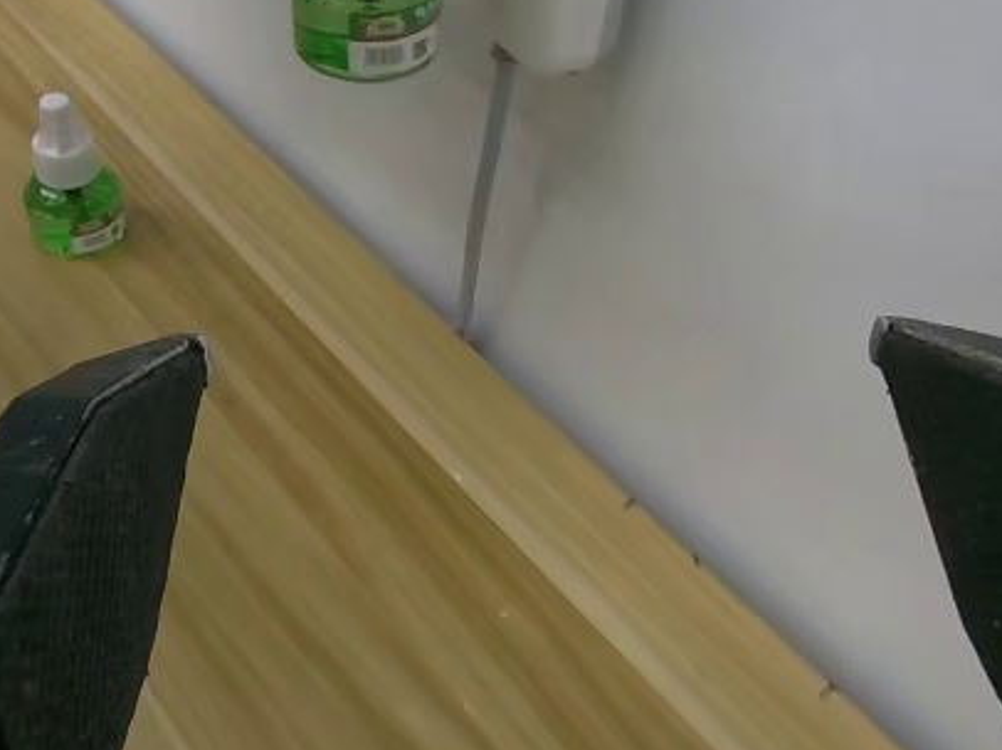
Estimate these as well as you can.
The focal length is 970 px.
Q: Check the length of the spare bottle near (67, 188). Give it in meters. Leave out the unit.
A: 0.083
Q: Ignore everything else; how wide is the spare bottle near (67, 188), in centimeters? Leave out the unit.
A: 3.8
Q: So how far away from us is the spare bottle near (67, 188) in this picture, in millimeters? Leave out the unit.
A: 452
